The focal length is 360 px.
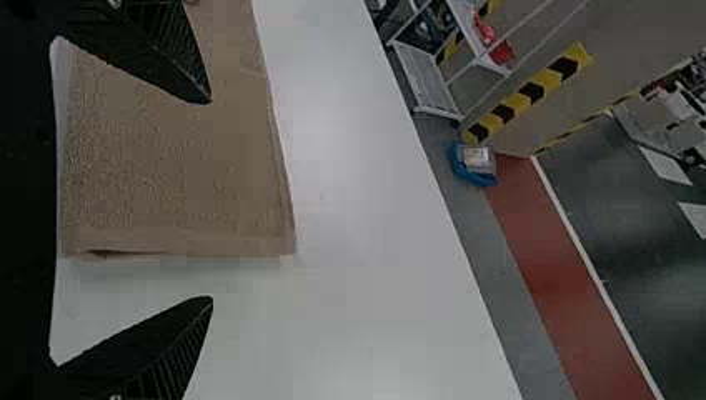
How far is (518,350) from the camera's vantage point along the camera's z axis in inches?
65.81

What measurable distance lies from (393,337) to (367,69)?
0.37m

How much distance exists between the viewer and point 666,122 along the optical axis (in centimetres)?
549.3

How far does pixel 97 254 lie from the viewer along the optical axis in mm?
233

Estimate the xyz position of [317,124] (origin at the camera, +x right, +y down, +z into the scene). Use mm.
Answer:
(-47, -84, 409)

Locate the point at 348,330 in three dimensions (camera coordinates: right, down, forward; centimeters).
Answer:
(-0.8, 11.4, 31.1)

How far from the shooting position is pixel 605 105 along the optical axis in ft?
7.60

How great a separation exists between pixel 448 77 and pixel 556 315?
1611 mm

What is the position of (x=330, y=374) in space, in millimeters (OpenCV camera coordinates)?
(-22, 139, 284)

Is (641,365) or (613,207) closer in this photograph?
(641,365)

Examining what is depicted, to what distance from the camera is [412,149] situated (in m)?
0.49

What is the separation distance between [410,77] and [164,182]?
81.57 inches

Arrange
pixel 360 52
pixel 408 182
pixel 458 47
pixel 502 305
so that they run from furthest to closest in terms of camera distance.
pixel 458 47 > pixel 502 305 > pixel 360 52 > pixel 408 182

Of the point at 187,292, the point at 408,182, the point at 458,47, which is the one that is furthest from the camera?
the point at 458,47

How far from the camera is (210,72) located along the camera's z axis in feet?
1.14

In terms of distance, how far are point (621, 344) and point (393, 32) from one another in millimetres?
2506

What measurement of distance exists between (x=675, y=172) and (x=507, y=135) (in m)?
5.51

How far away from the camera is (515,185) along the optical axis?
97.35 inches

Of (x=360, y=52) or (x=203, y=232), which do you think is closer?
(x=203, y=232)

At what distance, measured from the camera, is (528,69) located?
6.502ft

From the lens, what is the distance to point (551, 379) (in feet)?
5.60

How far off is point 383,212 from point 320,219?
0.277 feet

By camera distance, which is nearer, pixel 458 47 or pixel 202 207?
pixel 202 207
